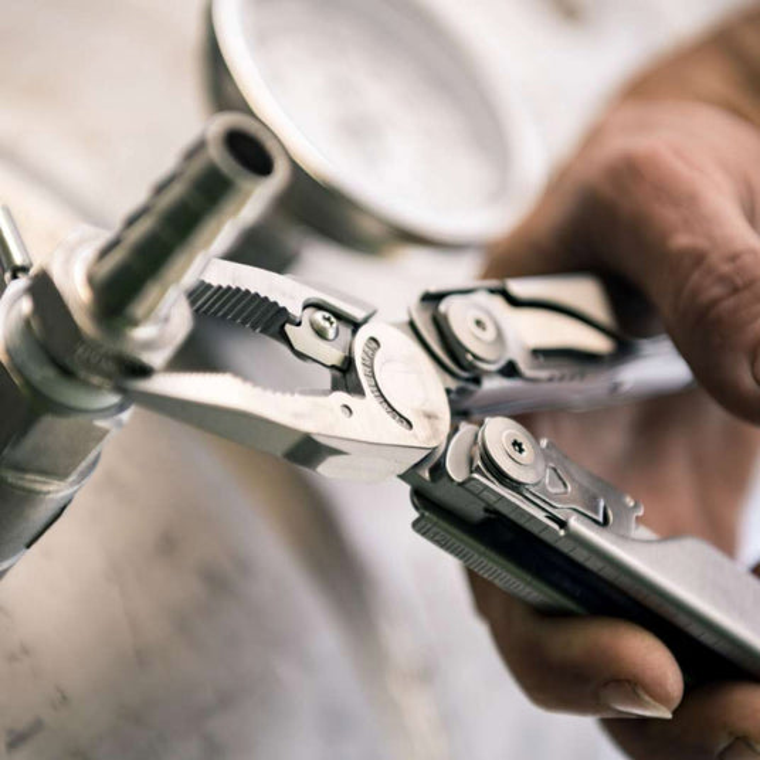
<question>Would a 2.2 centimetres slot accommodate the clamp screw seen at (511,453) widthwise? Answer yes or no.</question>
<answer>yes</answer>
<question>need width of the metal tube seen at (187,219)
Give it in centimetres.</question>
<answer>Around 1.1 centimetres across.</answer>
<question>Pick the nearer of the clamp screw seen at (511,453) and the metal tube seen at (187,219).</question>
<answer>The nearer one is the metal tube.</answer>
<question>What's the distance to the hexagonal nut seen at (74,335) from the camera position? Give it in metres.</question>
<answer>Somewhere near 0.197 metres.</answer>
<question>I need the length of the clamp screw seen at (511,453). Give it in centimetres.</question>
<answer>Somewhere around 1.3 centimetres.</answer>
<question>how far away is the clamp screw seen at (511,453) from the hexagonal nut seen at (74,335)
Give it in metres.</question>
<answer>0.079 metres or so.</answer>
